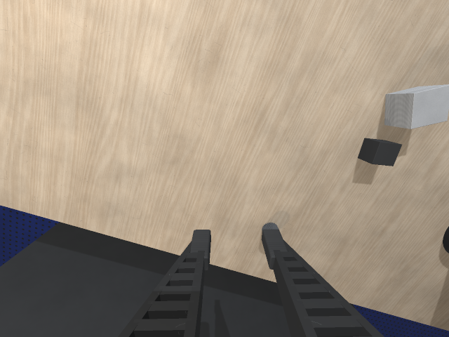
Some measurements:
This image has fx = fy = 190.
Prompt: The cube seen at (417, 107): how far in front of the fingers, along the direction the hand points?
[A] 103 mm
[B] 219 mm
Response: A

Prompt: How far must the jaws travel forward to reach the level of the cube seen at (379, 152)?
[A] 11 mm
[B] 111 mm
[C] 51 mm
[D] 23 mm
Response: B

Prompt: right of the claw: the cube seen at (417, 107)?
[A] No
[B] Yes
Response: B

Prompt: What's the lateral misalignment of the cube seen at (379, 152) relative to the jaws?
[A] left 164 mm
[B] right 164 mm
Response: B

Prompt: From the tips of the fingers, how far forward along the approach axis is point (50, 132)?
[A] 39 mm
[B] 139 mm
[C] 74 mm
Response: B

Prompt: In the image from the wrist camera, what shift lines the gripper up on point (379, 8)?
[A] left 147 mm, down 151 mm
[B] right 147 mm, up 151 mm
[C] right 147 mm, down 151 mm
[D] left 147 mm, up 151 mm
Response: B

